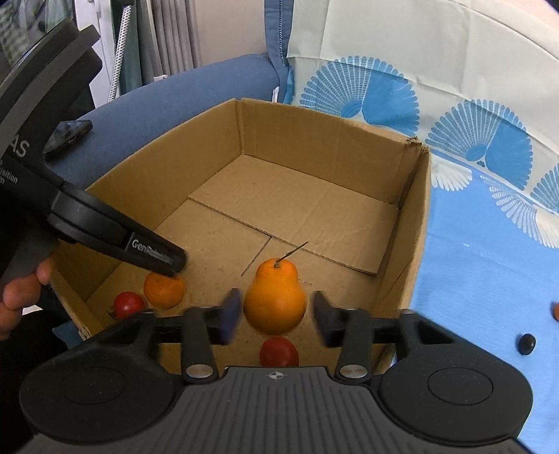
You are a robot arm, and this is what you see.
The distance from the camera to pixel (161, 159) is 11.0 in.
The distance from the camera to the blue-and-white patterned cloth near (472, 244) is 12.2 in.
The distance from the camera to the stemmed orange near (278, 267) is 9.0 in.
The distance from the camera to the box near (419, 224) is 6.9 in.
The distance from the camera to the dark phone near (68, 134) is 8.7 in.
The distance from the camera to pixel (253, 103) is 13.5 in.
